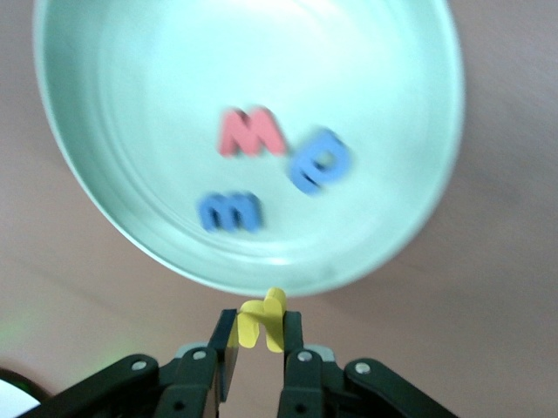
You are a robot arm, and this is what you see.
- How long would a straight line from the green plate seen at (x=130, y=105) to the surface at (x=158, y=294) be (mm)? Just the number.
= 153
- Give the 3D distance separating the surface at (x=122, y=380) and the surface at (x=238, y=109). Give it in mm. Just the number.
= 131
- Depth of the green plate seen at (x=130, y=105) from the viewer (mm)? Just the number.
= 186
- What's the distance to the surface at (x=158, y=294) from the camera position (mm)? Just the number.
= 272
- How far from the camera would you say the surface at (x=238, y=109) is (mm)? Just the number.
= 176
